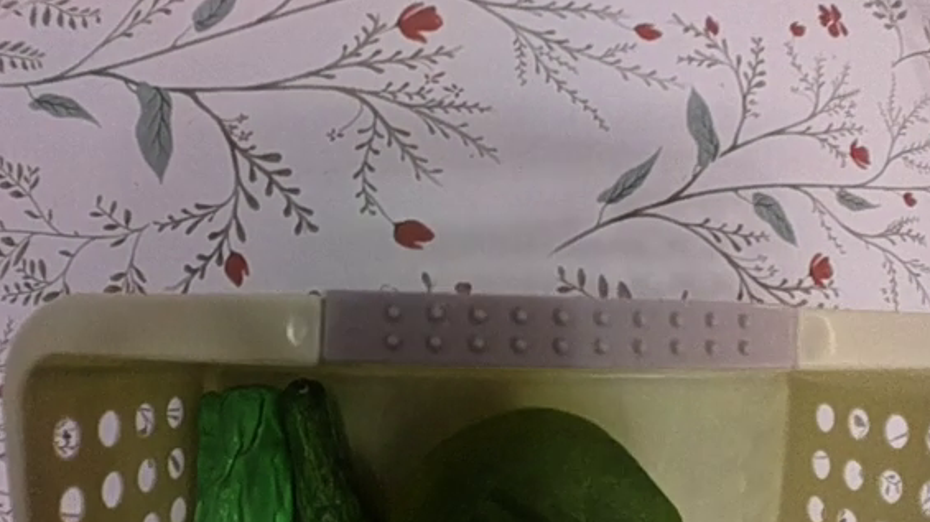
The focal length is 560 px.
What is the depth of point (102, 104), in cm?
17.3
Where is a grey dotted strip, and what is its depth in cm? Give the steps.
Location: (474, 331)
Opposite edges: (558, 368), (560, 298)
Size in the image = √((560 - 558)² + (368 - 298)²) = 70 px
Physical size ≈ 1.1 cm
Distance = focal length × physical size / size in the image = 560 × 1.1 / 70 = 8.8 cm
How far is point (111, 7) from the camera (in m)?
0.175
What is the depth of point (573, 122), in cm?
17.2
